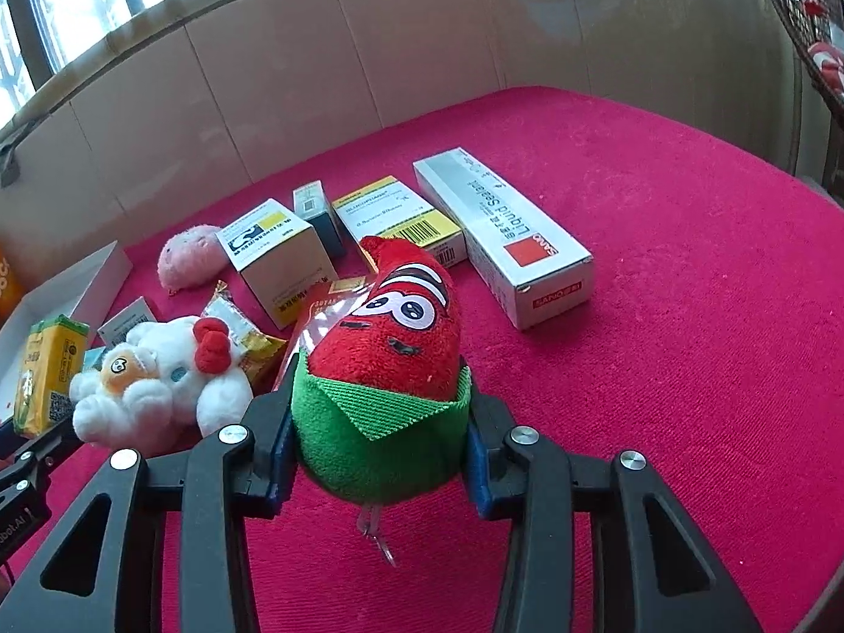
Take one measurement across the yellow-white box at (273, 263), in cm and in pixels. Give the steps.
Physical size ~ 4.9 cm
Edge pixels: (246, 283), (316, 234)
Size in pixels = sqrt((316 - 246)**2 + (283 - 234)**2) = 85 px
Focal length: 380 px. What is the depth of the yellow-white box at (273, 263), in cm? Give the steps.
Depth = focal length * physical size / size in pixels = 380 * 4.9 / 85 = 21.9 cm
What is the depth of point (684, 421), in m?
0.10
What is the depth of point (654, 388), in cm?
11.7
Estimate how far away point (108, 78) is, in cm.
35.2
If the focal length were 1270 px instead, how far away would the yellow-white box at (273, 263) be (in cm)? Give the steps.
Depth = focal length * physical size / size in pixels = 1270 * 4.9 / 85 = 73.2 cm
